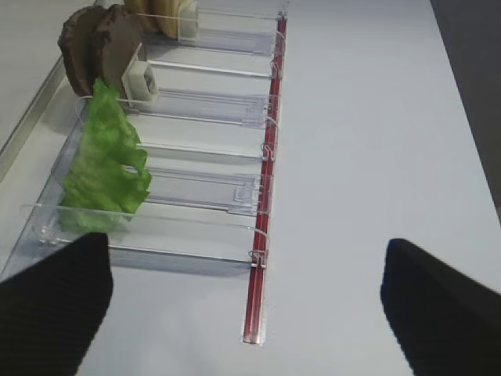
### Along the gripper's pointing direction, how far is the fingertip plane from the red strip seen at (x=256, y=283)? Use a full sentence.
Projected onto the approach axis, the distance from the fingertips to the red strip seen at (x=256, y=283) comes to 13.5 centimetres.

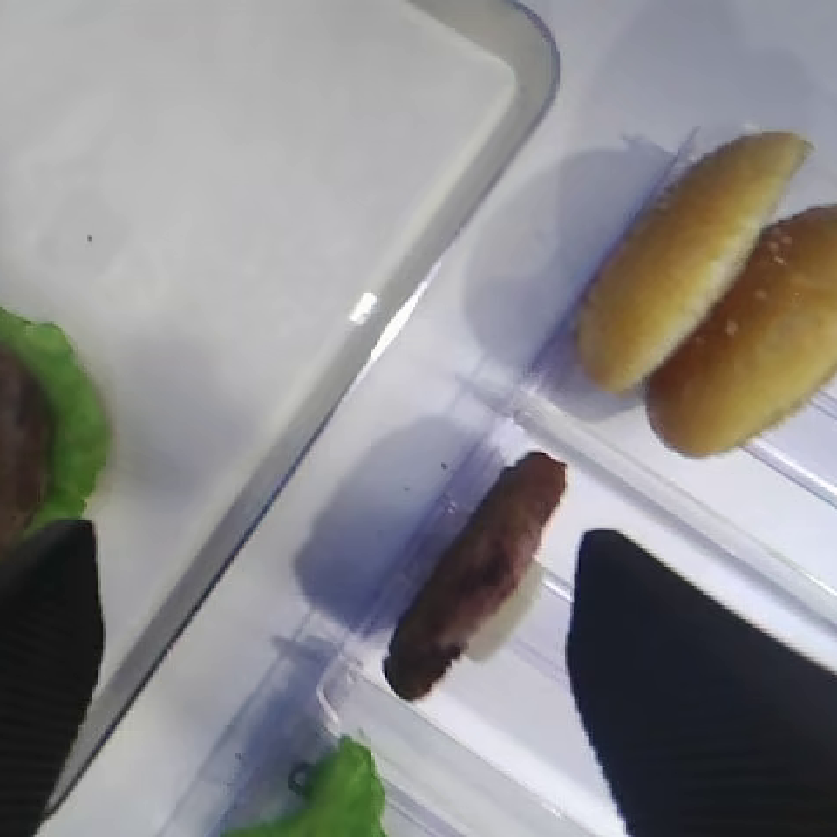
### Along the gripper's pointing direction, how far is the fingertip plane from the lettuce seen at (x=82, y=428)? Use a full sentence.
Projected onto the approach axis, the distance from the fingertips to the lettuce seen at (x=82, y=428) comes to 19.0 centimetres.

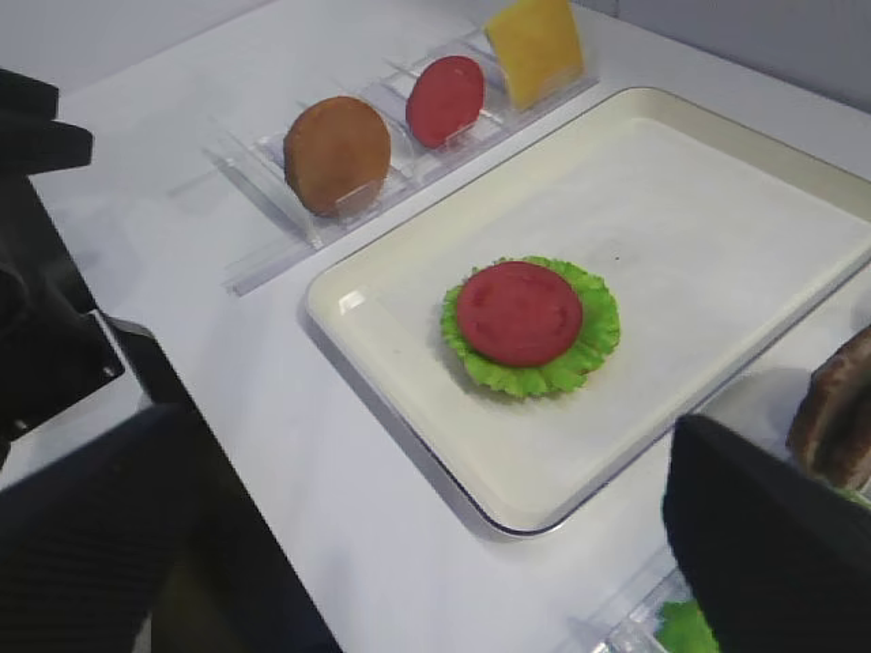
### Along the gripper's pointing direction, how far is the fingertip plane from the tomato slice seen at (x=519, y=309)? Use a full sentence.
Projected onto the approach axis, the distance from the fingertips to the tomato slice seen at (x=519, y=309) comes to 29.6 centimetres.

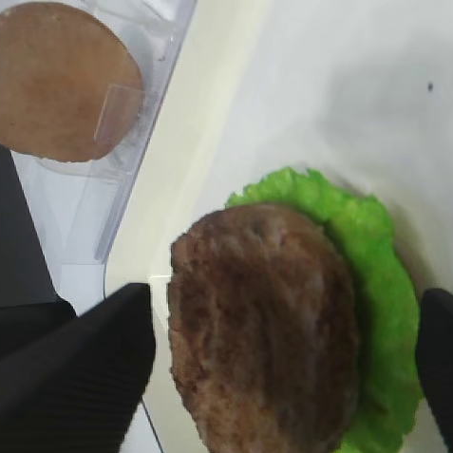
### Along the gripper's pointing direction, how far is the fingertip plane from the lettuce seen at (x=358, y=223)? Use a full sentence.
Projected onto the approach axis, the distance from the fingertips to the lettuce seen at (x=358, y=223) comes to 3.2 centimetres.

